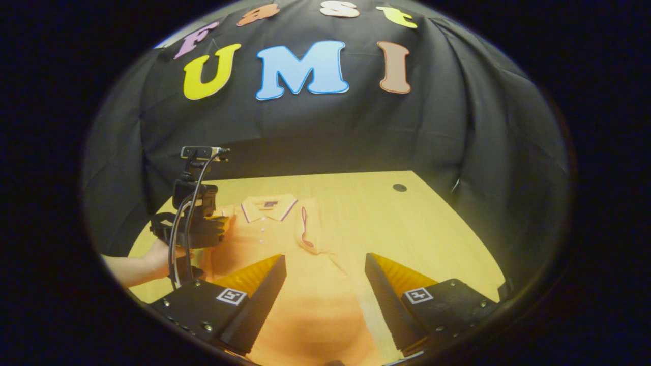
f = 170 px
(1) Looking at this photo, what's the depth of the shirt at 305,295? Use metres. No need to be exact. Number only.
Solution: 0.23
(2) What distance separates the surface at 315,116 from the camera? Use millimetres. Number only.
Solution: 537
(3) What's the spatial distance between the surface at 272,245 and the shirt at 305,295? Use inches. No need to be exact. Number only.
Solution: 6
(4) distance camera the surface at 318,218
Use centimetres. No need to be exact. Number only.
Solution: 40
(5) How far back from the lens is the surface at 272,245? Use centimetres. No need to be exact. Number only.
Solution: 33
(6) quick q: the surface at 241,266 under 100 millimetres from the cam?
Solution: No.
